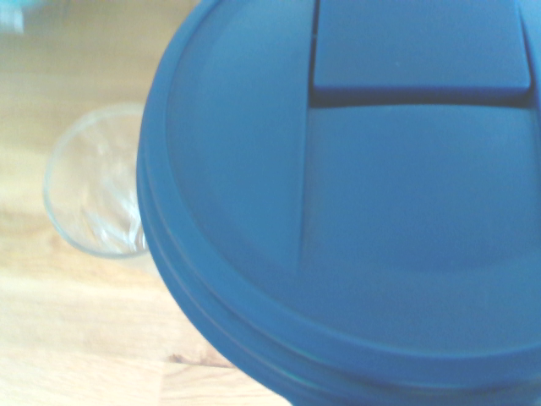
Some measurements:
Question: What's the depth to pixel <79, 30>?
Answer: 450mm

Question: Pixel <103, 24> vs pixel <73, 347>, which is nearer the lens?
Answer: pixel <73, 347>

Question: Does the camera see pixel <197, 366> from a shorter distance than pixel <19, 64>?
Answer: yes

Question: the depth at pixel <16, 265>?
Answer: 401mm

